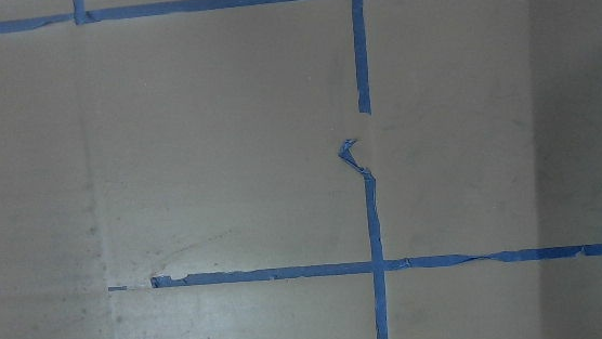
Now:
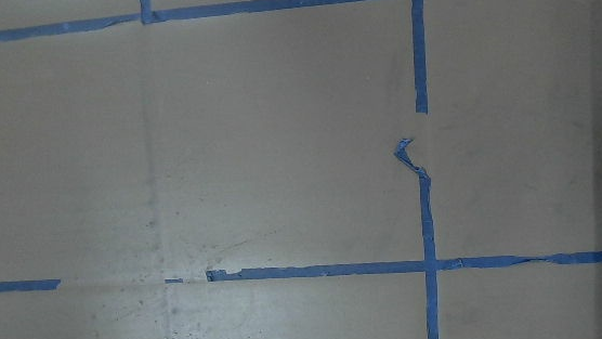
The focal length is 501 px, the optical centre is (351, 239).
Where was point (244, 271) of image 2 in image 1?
[190, 276]
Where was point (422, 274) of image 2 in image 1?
[370, 275]
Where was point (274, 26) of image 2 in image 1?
[212, 26]
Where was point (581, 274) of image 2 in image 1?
[526, 271]
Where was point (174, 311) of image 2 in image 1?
[119, 319]
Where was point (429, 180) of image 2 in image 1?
[374, 181]
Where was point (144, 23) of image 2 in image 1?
[77, 23]
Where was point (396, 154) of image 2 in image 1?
[341, 155]
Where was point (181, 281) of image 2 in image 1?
[125, 288]
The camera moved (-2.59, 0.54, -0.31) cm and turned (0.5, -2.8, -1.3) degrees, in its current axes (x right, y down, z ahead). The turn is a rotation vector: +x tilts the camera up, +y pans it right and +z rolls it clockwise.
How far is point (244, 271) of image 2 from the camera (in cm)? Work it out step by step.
In image 1: (190, 276)
Lens distortion: small
Corrected for the turn = (190, 276) rotated by (-0.5, 2.8, 1.3) degrees = (216, 276)
Disparity in x = 216 - 244 = -28 px
Pixels from centre = 216 - 351 = -135 px
Depth = (focal length · move right - pixels from centre · move ahead) / disparity = (501 · (-2.59) - (-135) · (-0.31)) / (-28) = (-1297.59 - 41.85) / (-28) = -1339.44 / (-28) = 47.8 cm
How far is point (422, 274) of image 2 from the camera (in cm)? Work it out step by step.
In image 1: (370, 275)
Lens distortion: small
Corrected for the turn = (370, 275) rotated by (-0.5, 2.8, 1.3) degrees = (394, 280)
Disparity in x = 394 - 422 = -28 px
Pixels from centre = 394 - 351 = 43 px
Depth = (focal length · move right - pixels from centre · move ahead) / disparity = (501 · (-2.59) - 43 · (-0.31)) / (-28) = (-1297.59 - (-13.33)) / (-28) = -1284.26 / (-28) = 45.9 cm
